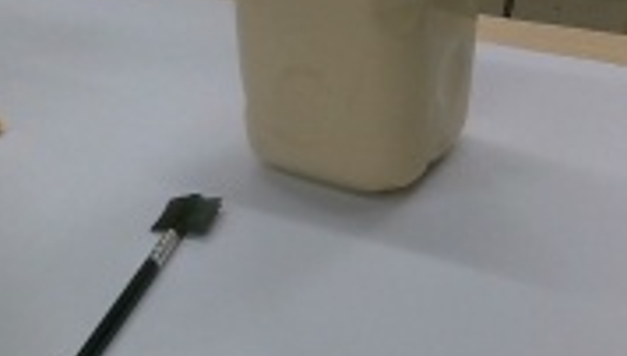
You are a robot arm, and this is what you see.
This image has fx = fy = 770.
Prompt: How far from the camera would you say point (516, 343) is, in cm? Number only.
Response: 25.2

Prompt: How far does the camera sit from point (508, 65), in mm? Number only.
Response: 444

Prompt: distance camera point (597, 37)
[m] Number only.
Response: 0.532

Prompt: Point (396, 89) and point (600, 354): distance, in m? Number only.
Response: 0.117

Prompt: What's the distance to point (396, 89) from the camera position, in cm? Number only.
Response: 29.7

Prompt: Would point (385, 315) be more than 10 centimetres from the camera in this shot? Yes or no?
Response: Yes

